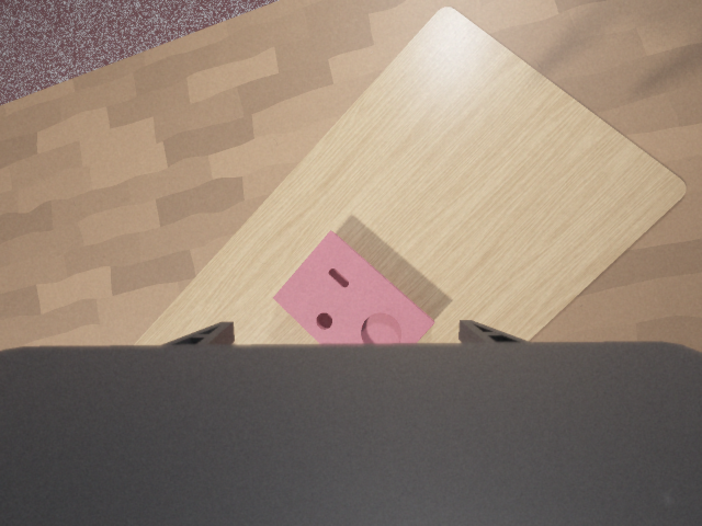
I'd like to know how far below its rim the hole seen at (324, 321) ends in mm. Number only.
12
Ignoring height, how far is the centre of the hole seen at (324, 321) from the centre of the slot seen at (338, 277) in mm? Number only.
47
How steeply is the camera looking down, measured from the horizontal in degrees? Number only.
79
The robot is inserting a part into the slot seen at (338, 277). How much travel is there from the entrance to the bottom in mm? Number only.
6
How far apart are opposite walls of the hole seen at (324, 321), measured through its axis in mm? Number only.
17
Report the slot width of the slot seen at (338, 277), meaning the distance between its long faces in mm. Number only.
9
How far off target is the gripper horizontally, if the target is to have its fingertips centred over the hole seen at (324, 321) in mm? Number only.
64
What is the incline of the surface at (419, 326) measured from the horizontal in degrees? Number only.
0
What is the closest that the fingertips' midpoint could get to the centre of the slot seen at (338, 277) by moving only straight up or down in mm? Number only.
51
